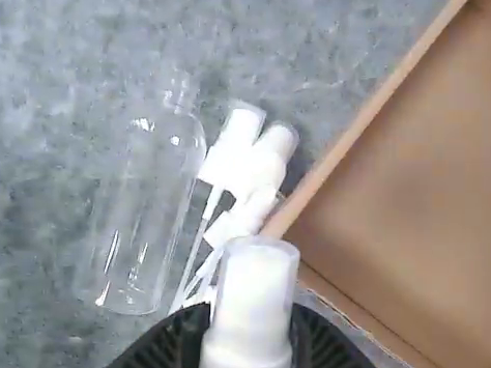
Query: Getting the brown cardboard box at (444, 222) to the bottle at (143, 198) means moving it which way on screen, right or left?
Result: left
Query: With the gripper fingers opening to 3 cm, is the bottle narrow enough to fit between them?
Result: no
